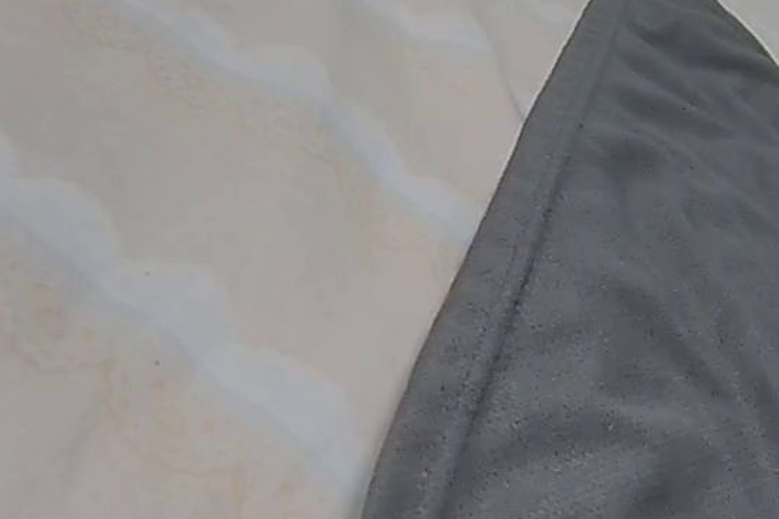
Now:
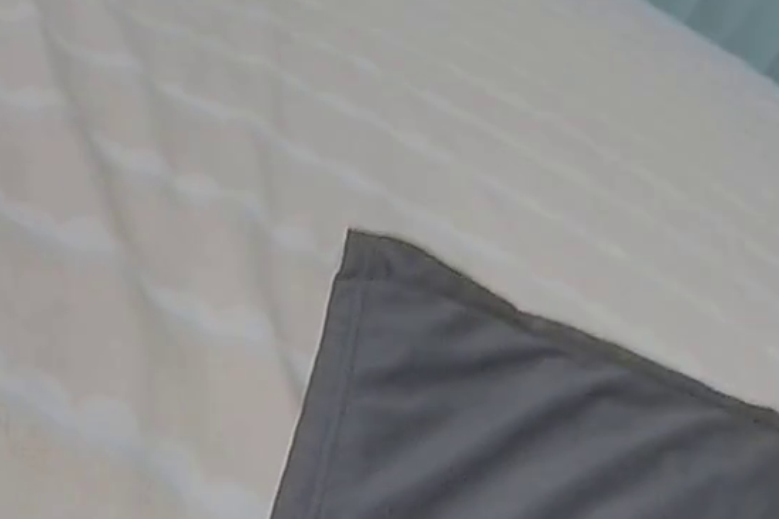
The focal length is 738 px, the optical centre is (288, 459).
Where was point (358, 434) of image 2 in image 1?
[591, 164]
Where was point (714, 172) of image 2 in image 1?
out of view
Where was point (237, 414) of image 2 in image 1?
[446, 113]
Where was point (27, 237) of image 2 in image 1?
out of view
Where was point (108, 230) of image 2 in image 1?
out of view
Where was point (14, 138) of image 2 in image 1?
out of view
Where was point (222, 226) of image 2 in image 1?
out of view
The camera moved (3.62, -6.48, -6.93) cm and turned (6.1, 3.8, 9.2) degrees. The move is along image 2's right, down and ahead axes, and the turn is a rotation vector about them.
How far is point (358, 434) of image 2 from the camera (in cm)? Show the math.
In image 1: (591, 164)
Lens distortion: too large to triangulate
Depth: about 27.8 cm
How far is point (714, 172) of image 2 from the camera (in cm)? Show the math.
In image 1: out of view, so can't triangulate
Depth: about 61.6 cm
